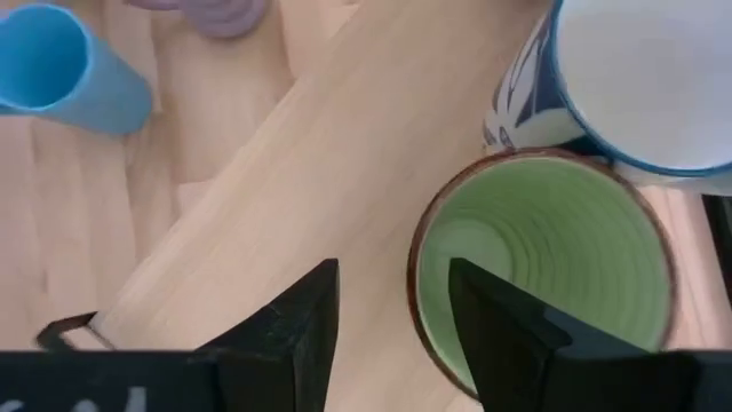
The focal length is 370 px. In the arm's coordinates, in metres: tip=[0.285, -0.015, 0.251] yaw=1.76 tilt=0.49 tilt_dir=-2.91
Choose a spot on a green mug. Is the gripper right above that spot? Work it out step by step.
Green mug: pixel (547, 258)
Spot straight below the gripper: (384, 263)
Gap right in the picture ≈ 0.078 m
Gap up in the picture ≈ 0.003 m
Picture right, in the arm's axes = (cos(yaw), sin(yaw)) = (cos(1.76), sin(1.76)) = (-0.188, 0.982)
Picture up, in the arm's axes = (-sin(yaw), cos(yaw)) = (-0.982, -0.188)
Move = gap right · picture right + gap up · picture up = 0.078 · (-0.188, 0.982) + 0.003 · (-0.982, -0.188) = (-0.018, 0.076) m
Goal = tip + move = (0.285, -0.015) + (-0.018, 0.076) = (0.267, 0.061) m
Distance to move = √((-0.018)² + 0.076²) = 0.078 m
Lined up (within 0.02 m)? 0.078 ≥ 0.02, so no
